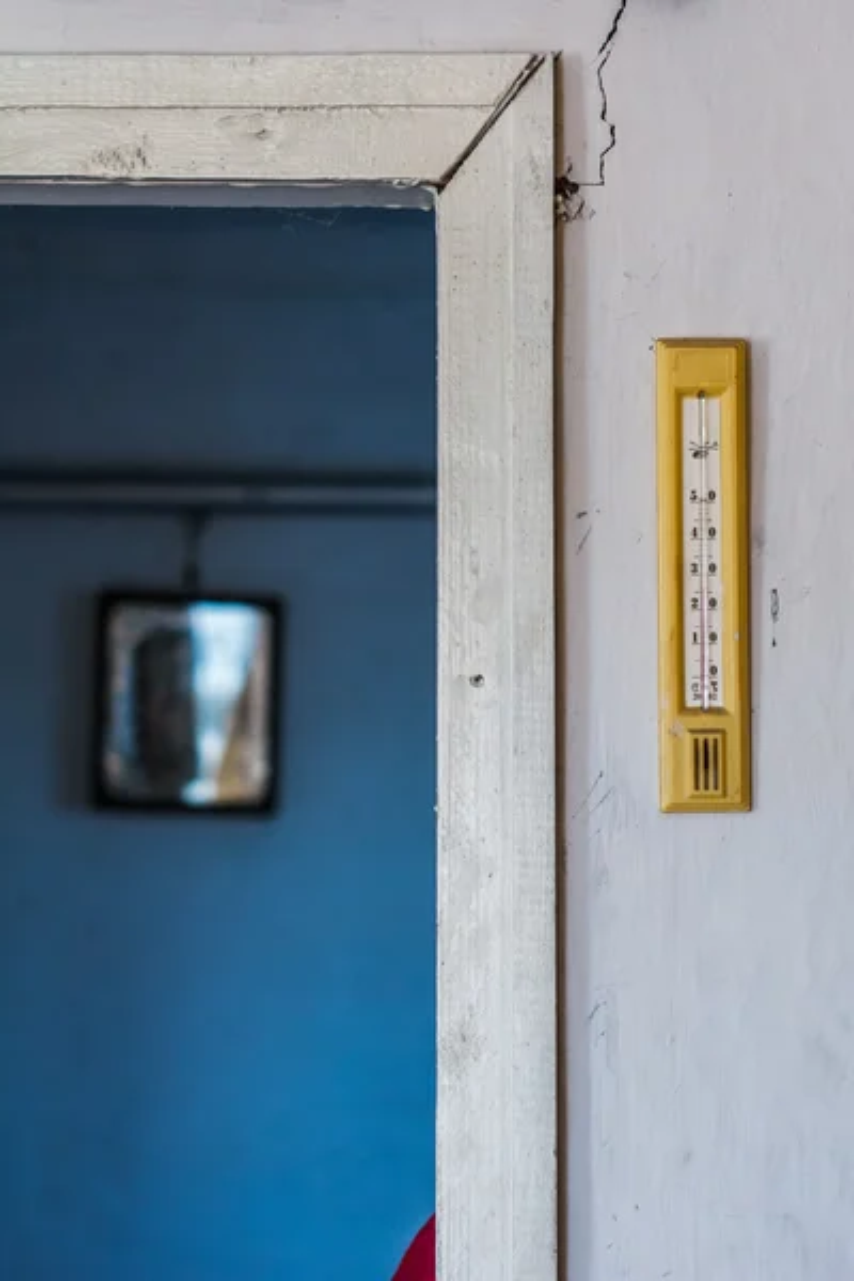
(1) Tell me how far into the scene the thermometer scale seen at (705, 575) sits, measured from the camera. (Unit: mm) Answer in JSON.
Solution: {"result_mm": 951}
(2) Compute the norm of the vector from the thermometer scale seen at (705, 575) to the surface at (827, 981). (Unit: mm) Answer in JSON.
Solution: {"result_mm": 196}
(3) I want to know how far the surface at (667, 312) is from the camera. (Unit: mm) Answer in JSON.
Solution: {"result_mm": 959}
(4) Give me the depth of the surface at (827, 981). (Unit: mm) Answer in JSON.
Solution: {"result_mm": 947}
(5) How far is the surface at (726, 485) from where the picture was taken (mm)? Answer in JSON.
Solution: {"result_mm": 951}
